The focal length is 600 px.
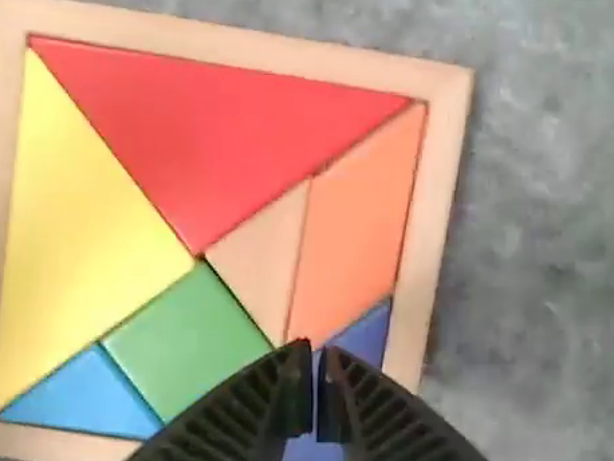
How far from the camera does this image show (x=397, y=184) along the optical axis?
0.155 metres

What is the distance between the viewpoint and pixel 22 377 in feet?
0.542

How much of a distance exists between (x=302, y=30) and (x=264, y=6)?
12 mm

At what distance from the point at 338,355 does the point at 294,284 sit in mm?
39

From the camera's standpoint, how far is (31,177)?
6.41 inches

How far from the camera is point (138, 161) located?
0.527ft

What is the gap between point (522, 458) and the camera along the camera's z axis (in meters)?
0.163

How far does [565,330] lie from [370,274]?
5.7 cm

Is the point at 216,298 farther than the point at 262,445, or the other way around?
the point at 216,298

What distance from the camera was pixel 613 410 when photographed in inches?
6.34

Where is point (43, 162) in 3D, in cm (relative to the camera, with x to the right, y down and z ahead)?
(-6.7, -1.7, 16.2)

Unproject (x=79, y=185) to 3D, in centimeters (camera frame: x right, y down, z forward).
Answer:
(-5.8, -1.1, 16.2)

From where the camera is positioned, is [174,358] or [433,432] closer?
[433,432]

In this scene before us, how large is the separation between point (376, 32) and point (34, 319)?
4.61 inches

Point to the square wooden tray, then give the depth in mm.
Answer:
(443, 207), 155 mm

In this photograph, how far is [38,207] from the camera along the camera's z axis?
163 mm

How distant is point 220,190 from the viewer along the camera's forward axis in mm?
159
